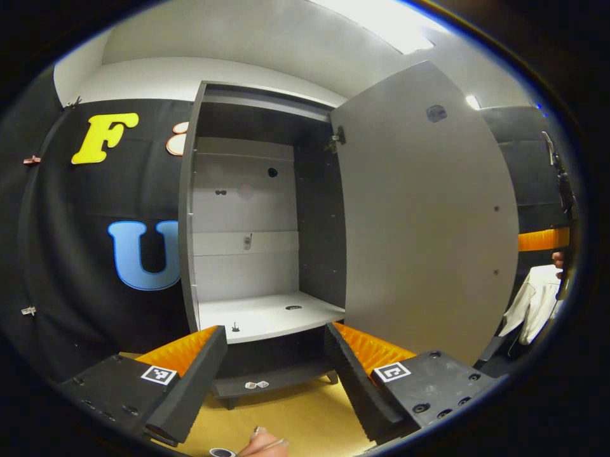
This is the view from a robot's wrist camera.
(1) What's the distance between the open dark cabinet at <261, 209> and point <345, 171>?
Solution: 324 millimetres
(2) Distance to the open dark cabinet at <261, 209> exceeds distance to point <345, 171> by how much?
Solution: 190 millimetres
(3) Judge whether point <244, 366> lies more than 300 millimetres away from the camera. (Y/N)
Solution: Y
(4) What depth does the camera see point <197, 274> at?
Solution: 538 millimetres
